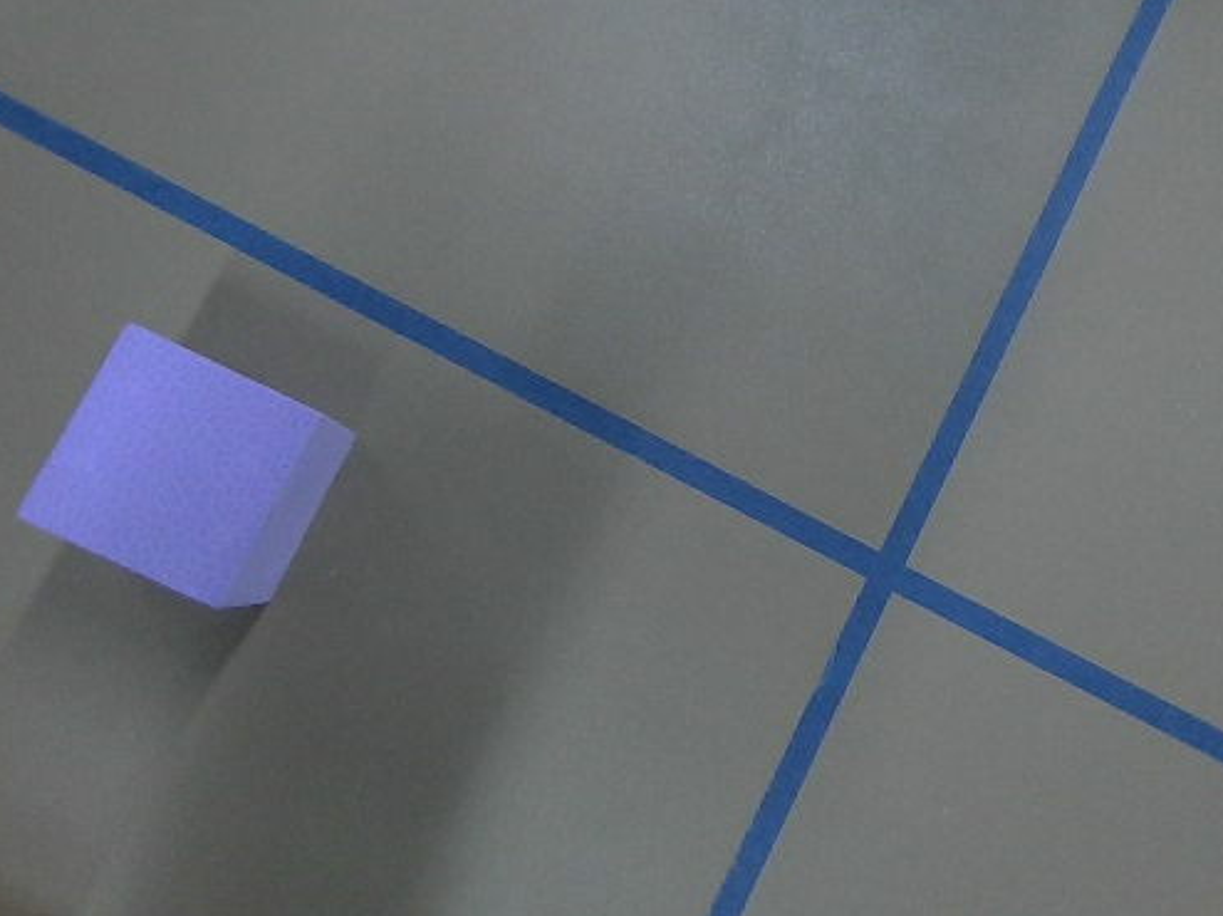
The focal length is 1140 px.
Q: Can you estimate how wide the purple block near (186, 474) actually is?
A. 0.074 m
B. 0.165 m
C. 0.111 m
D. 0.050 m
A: A. 0.074 m
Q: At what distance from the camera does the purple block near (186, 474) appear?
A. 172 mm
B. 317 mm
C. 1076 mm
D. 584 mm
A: B. 317 mm
